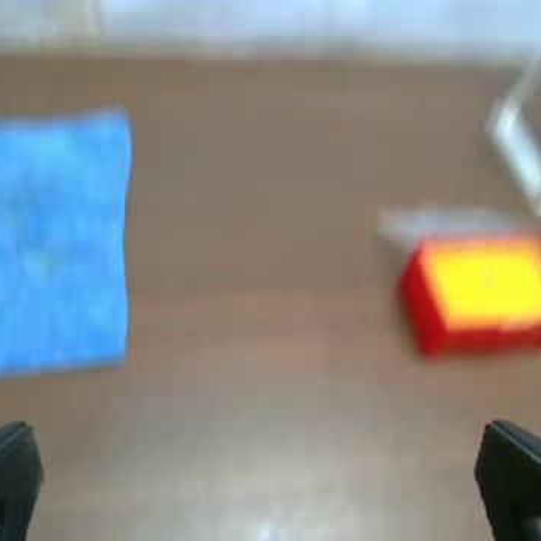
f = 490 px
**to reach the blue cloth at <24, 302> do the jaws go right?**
no

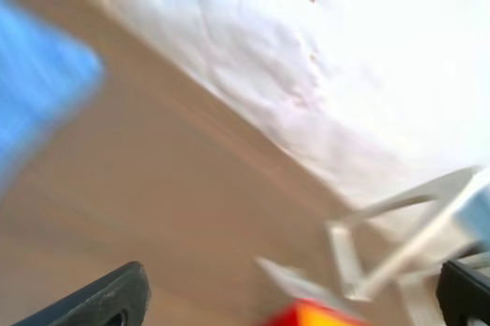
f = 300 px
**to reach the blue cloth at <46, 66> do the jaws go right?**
no

